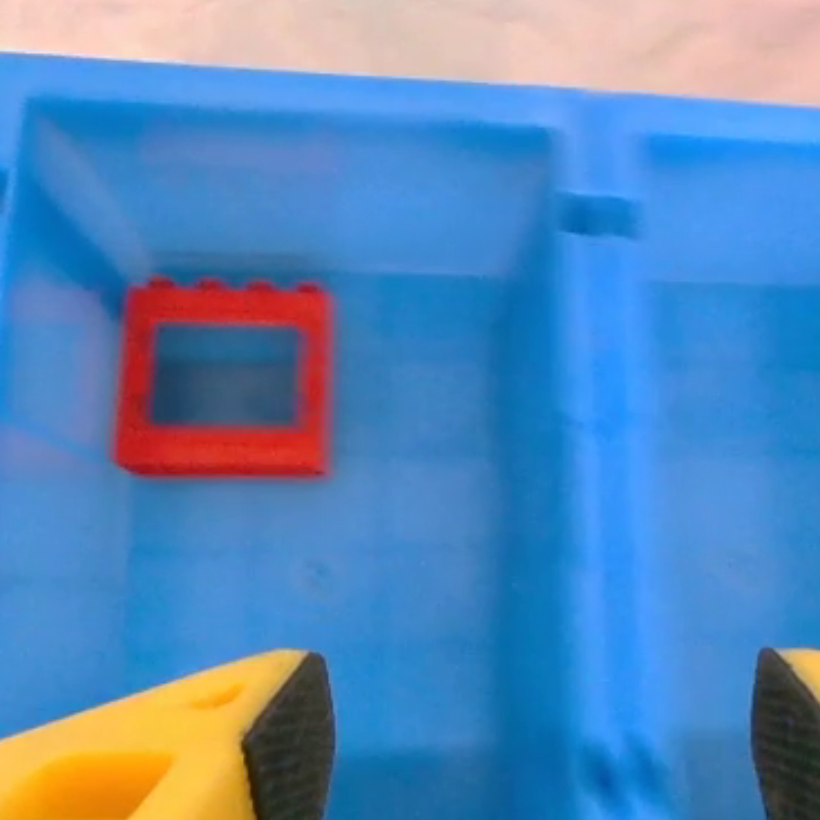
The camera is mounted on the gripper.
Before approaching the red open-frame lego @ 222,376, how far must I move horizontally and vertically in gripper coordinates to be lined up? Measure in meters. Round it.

Left: 0.11 m, then down: 0.06 m

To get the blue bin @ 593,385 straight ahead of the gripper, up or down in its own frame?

Down

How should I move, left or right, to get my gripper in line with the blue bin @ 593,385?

Right

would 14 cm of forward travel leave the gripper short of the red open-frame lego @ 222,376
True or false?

True

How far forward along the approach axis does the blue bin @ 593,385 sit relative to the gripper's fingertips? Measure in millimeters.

124 mm

